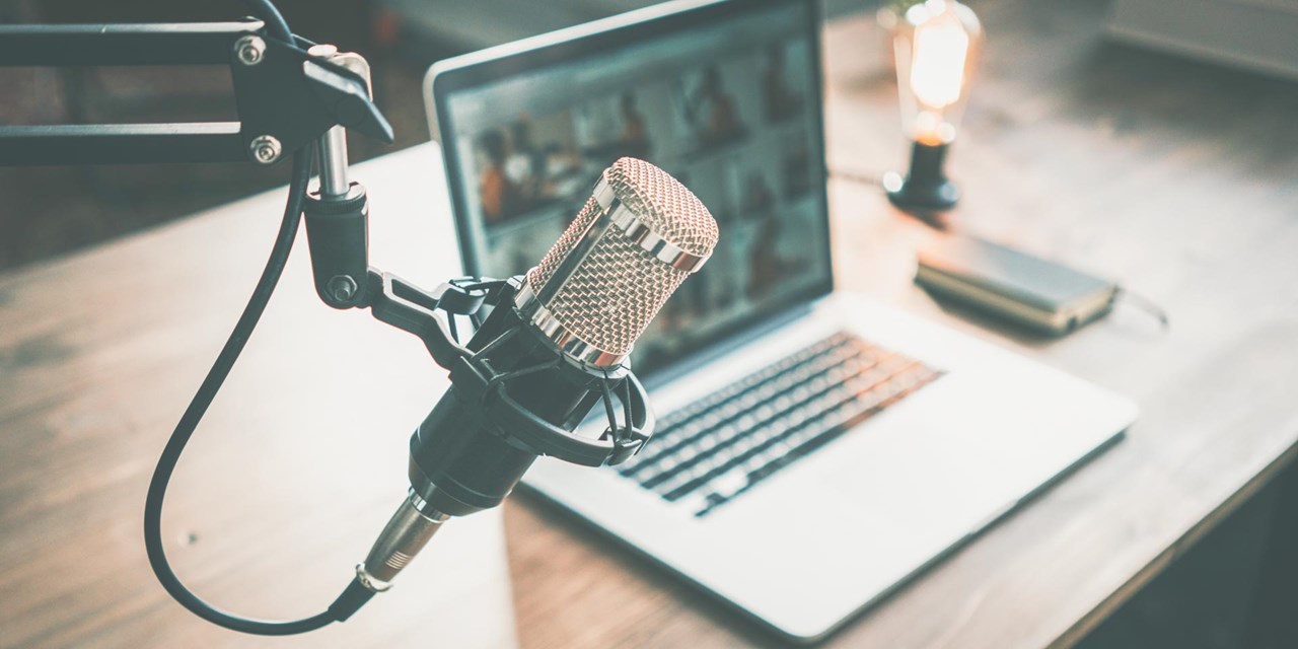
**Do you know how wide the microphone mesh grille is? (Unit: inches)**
Approx. 1.9 inches

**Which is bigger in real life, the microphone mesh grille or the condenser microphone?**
The condenser microphone

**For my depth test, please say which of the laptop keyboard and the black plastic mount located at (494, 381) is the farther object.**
The laptop keyboard

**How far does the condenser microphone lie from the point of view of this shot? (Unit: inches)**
Approx. 26.0 inches

